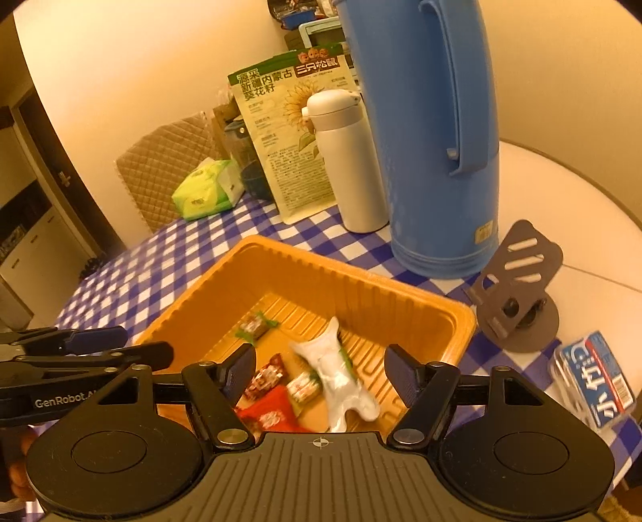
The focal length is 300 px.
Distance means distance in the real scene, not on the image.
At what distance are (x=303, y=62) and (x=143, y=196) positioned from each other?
0.982 meters

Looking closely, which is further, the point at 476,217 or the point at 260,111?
the point at 260,111

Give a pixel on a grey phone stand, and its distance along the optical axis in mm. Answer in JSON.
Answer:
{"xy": [518, 285], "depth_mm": 201}

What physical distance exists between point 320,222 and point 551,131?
1.596 feet

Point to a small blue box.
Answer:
(598, 382)

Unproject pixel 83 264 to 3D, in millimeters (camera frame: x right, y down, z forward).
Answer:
(-2556, -151, 2487)

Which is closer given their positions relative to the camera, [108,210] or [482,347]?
[482,347]

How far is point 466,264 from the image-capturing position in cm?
29.1

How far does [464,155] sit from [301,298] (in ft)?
0.720

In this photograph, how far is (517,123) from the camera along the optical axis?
18.24 inches

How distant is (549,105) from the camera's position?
36.6cm

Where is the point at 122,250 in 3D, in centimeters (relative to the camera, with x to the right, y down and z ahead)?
(-214.4, -30.0, 273.3)

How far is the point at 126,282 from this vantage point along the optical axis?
0.515 m

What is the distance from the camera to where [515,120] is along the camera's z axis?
46.4 centimetres

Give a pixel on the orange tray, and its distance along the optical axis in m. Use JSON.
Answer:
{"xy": [321, 265], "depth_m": 0.277}

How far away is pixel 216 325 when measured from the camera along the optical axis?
33.4cm

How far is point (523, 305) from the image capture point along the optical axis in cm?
19.4

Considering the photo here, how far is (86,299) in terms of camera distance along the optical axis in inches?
21.87

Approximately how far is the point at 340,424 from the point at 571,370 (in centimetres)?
18.9

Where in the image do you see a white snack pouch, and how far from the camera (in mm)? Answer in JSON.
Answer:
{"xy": [341, 378], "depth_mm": 234}

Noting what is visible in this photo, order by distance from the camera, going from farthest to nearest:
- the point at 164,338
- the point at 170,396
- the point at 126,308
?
1. the point at 126,308
2. the point at 164,338
3. the point at 170,396
